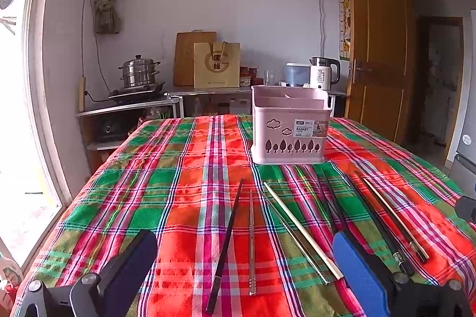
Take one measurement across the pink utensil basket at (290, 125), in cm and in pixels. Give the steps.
True span ≈ 14.6 cm
Edges: (252, 125), (328, 126)
Span in the image = sqrt((328 - 252)^2 + (126 - 125)^2) = 76 px
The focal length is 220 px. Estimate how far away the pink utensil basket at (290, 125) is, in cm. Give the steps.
Depth = focal length * true span / span in the image = 220 * 14.6 / 76 = 42.3 cm
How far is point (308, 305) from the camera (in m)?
0.17
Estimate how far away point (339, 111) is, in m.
1.50
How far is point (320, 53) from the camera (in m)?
1.67
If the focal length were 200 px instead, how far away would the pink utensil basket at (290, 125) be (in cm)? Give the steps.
Depth = focal length * true span / span in the image = 200 * 14.6 / 76 = 38.4 cm
